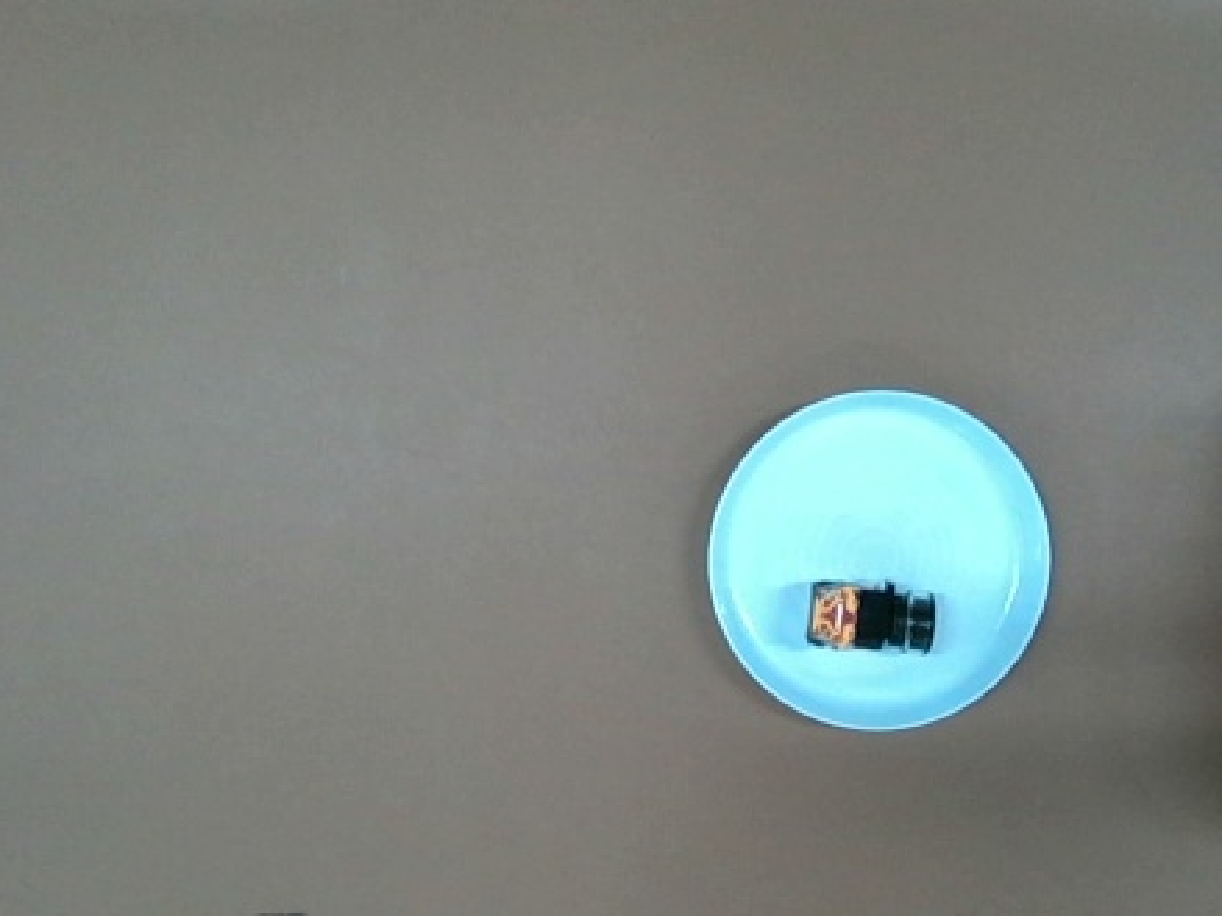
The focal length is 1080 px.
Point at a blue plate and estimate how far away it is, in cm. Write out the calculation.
Location: (869, 488)
Opposite edges: (708, 561), (1048, 561)
Span in the image = 1048 − 708 = 340 px
Real span ≈ 18.5 cm
Distance = focal length × real span / span in the image = 1080 × 18.5 / 340 = 58.8 cm
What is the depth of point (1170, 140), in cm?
58.8
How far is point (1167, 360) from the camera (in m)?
0.595
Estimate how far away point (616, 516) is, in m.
0.604
